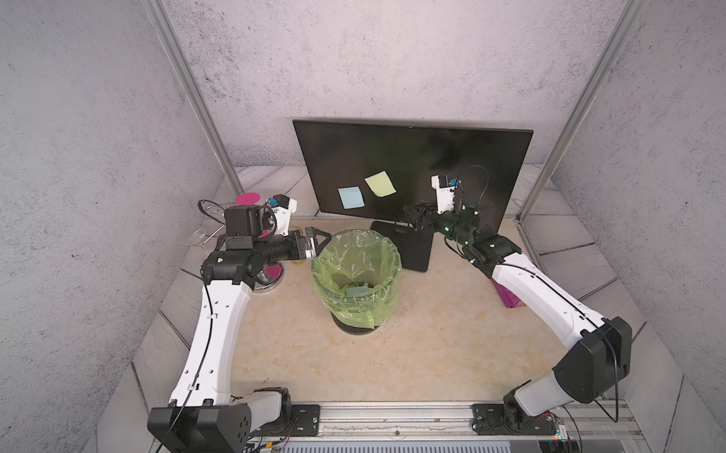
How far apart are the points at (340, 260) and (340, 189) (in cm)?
24.8
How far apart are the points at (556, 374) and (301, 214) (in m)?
1.061
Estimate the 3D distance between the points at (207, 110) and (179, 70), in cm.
12.5
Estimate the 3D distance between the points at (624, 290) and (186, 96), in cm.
135.7
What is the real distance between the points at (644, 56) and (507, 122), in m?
0.337
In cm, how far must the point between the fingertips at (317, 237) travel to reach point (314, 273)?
9.7
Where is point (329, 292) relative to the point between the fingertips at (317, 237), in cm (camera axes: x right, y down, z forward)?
3.1, 13.5, -1.5
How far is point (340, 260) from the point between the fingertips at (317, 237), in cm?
14.7
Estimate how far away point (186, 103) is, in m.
0.854
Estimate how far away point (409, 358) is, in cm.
85.4
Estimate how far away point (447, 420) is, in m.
0.756
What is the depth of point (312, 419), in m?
0.742
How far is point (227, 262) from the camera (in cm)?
47.7
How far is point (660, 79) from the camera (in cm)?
66.8
